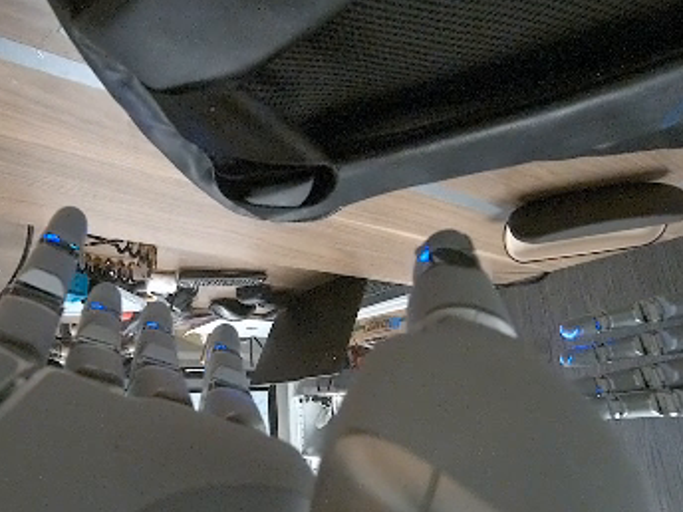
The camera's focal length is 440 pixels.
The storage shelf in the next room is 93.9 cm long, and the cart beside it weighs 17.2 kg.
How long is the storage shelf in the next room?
The storage shelf is 93.9 cm long.
farther from camera: the backpack near (469, 44) or the point at (108, 264)?
The point at (108, 264)
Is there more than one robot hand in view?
Yes, there are two
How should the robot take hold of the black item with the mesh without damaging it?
Grip a padded edge, avoiding the mesh
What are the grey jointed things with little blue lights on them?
Robot fingers
